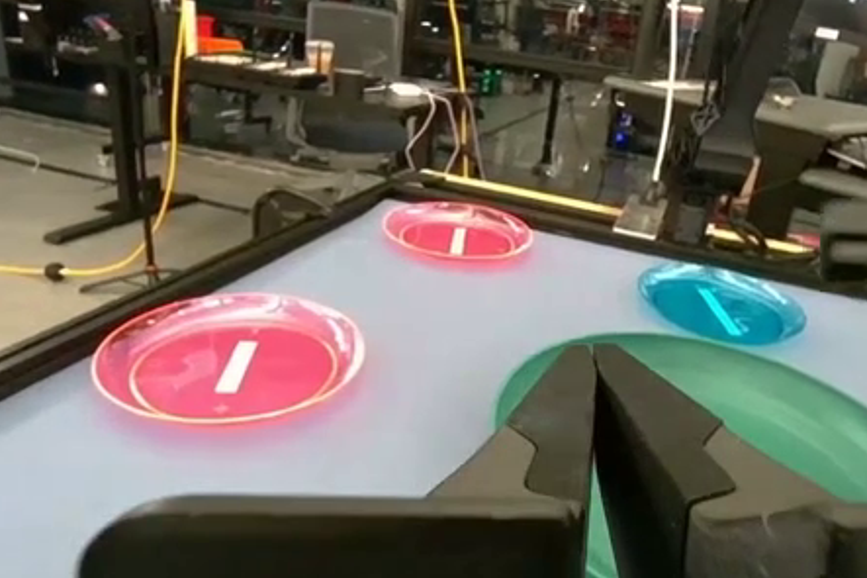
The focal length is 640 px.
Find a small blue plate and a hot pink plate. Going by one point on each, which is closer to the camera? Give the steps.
Small blue plate: pixel (729, 308), depth ≈ 59.3 cm
Hot pink plate: pixel (229, 359), depth ≈ 40.4 cm
Comparison: 40.4 < 59.3
Closer to the camera: hot pink plate
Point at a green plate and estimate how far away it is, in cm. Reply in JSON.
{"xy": [781, 410], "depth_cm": 39.4}
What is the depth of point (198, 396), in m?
0.367
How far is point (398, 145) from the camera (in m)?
2.663
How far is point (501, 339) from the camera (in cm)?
48.6
